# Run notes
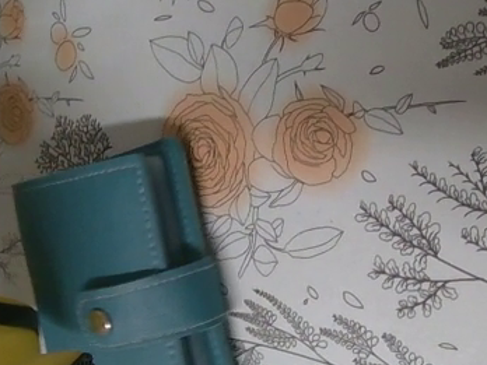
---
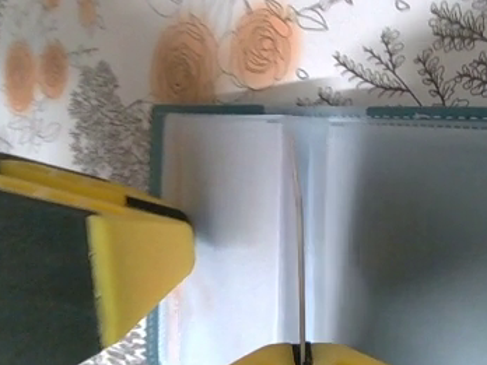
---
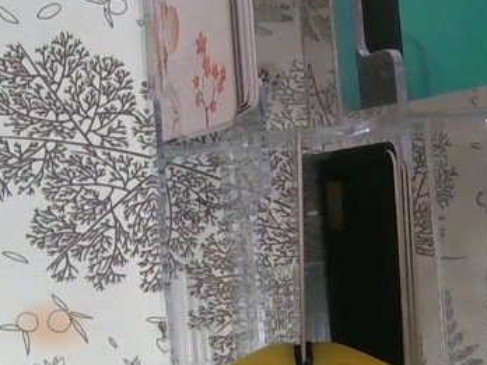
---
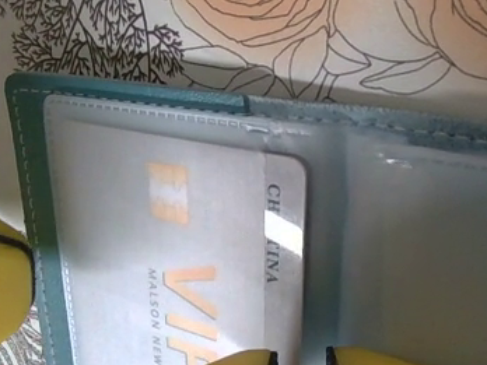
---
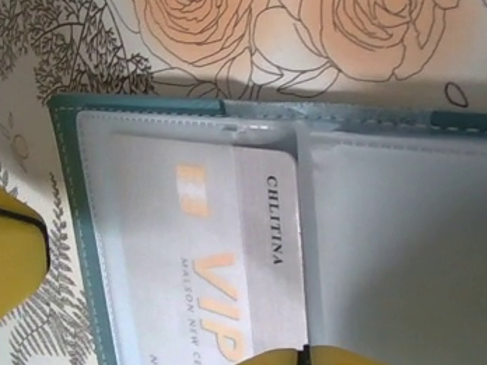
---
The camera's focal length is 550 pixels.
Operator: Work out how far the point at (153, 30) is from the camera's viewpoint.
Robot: 12.3 cm
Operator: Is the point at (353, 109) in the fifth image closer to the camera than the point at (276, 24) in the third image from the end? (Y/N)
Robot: Y
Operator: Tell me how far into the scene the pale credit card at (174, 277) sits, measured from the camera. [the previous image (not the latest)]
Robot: 10.8 cm
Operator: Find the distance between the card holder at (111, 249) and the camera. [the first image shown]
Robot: 18.4 cm
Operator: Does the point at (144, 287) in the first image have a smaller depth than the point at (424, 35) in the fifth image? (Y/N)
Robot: N
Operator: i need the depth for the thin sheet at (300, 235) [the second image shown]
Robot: 15.1 cm
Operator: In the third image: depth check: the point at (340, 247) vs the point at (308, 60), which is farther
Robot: the point at (308, 60)
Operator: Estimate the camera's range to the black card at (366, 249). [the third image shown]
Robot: 10.6 cm
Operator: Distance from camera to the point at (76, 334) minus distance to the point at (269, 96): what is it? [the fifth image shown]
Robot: 7.8 cm
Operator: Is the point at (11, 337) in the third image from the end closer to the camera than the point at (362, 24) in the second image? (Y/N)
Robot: N
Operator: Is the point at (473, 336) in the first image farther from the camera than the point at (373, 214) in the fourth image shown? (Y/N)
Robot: Y
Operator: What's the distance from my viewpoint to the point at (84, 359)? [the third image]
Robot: 17.1 cm
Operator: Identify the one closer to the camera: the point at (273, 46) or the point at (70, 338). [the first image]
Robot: the point at (273, 46)
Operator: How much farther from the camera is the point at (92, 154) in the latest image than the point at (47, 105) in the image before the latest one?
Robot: 2.9 cm
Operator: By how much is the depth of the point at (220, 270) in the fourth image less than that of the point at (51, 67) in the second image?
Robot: 18.4 cm
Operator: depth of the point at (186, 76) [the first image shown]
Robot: 18.7 cm
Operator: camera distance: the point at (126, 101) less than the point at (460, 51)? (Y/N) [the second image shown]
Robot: N
